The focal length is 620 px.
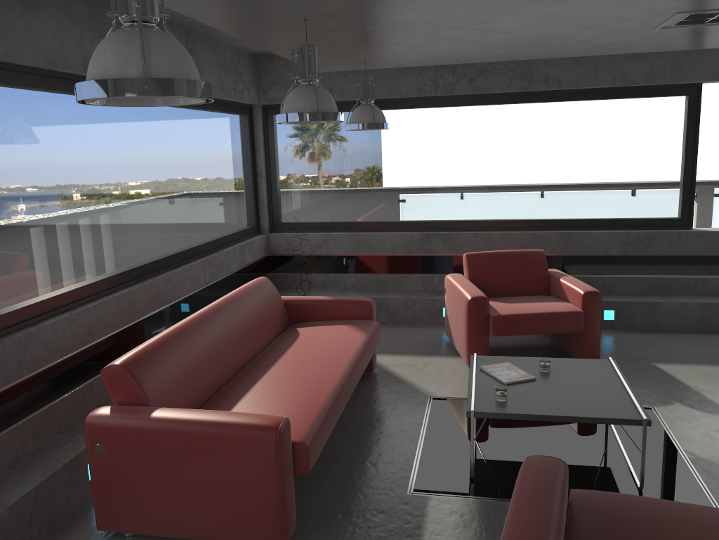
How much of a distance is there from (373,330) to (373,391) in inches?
19.8

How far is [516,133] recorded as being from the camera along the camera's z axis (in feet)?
22.4

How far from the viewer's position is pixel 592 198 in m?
6.79

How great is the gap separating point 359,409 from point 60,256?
2.34 metres

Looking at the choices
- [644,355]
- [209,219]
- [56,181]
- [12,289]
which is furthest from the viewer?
[209,219]

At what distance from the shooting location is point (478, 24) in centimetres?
382

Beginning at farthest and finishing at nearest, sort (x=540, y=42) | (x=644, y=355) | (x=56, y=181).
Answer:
(x=644, y=355) → (x=540, y=42) → (x=56, y=181)

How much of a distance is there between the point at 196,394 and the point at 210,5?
2.13m

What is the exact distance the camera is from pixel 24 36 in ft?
11.5

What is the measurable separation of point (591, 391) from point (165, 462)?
2493mm

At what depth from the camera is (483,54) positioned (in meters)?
5.07

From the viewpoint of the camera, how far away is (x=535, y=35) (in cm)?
426

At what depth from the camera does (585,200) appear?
6809 millimetres

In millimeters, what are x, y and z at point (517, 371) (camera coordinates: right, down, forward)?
(1047, 674, 4137)

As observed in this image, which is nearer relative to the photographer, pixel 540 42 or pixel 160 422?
pixel 160 422

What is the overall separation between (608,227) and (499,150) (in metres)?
1.44

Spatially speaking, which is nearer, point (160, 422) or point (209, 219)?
point (160, 422)

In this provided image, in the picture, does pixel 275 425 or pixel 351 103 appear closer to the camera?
pixel 275 425

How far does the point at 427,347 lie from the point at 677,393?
2.21m

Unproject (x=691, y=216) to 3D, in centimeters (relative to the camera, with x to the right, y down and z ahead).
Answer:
(350, -57, 657)

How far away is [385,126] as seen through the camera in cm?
519

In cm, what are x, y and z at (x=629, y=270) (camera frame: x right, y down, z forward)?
(290, 0, 668)

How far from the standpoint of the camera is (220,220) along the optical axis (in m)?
6.48
